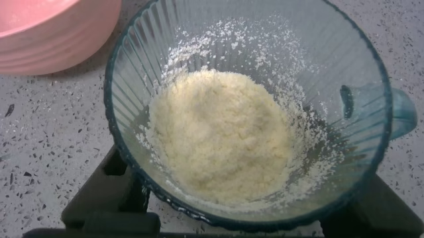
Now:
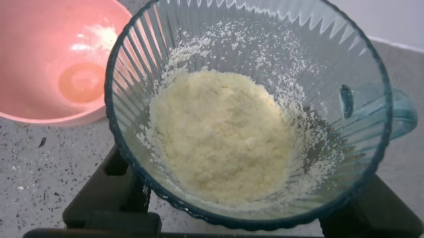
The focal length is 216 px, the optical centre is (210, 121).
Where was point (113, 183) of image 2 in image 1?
on the gripper
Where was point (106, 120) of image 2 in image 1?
[92, 75]
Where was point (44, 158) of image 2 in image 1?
[12, 130]
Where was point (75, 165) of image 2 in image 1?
[52, 134]
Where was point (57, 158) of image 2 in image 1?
[29, 127]
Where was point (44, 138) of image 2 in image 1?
[12, 105]
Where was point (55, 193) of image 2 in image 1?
[25, 173]
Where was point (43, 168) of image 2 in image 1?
[10, 142]
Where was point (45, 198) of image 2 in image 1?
[12, 181]
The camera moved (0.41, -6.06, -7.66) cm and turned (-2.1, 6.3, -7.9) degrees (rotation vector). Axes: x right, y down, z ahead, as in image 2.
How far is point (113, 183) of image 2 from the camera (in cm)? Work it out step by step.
Match in image 1: it moves with the camera, so can't triangulate
Estimated depth: about 7.6 cm
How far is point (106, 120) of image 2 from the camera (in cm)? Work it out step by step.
Match in image 1: (92, 75)
Lens distortion: small
With the camera's turn undone = (92, 75) rotated by (2.1, -6.3, 7.9) degrees = (67, 44)
Shift in y = 44 - 120 = -76 px
Pixels from centre = 44 - 121 = -77 px
Depth = (focal length * move down - pixels from centre * move ahead) / shift = (216 * (-6.06) - (-77) * (-7.66)) / (-76) = (-1308.96 - 589.82) / (-76) = -1898.78 / (-76) = 25.0 cm
